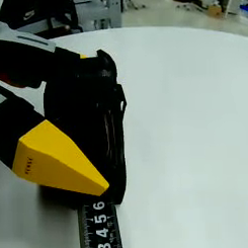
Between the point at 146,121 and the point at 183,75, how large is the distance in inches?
4.21

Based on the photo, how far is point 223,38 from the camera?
0.40 metres

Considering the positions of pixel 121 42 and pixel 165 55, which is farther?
pixel 121 42

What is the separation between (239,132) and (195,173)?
0.257 feet

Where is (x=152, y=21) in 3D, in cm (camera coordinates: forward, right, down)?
(263.4, 38.5, -138.5)

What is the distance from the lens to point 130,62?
0.30 metres

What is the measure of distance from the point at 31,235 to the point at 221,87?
26.6 cm

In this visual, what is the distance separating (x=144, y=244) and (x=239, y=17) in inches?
177.07

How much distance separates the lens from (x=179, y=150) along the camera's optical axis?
0.18 metres

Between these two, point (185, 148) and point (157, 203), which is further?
point (185, 148)

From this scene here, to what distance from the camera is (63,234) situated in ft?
0.43

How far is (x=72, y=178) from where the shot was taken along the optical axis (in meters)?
0.10

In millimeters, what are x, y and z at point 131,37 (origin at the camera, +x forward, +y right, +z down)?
(404, 16, -173)

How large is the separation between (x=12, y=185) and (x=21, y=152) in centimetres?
8.5

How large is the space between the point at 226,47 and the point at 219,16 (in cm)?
366.3

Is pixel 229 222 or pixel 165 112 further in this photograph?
pixel 165 112

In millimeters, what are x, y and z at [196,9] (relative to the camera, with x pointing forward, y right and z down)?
(3410, 1329, -2172)

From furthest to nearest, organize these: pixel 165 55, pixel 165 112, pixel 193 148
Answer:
1. pixel 165 55
2. pixel 165 112
3. pixel 193 148

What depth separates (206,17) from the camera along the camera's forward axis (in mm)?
3019

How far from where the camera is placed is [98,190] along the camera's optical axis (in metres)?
0.11

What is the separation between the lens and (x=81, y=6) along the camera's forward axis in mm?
1172

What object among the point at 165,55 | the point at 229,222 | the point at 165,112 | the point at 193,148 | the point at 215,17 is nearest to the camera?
the point at 229,222

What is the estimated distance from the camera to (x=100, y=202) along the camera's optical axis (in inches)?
5.11
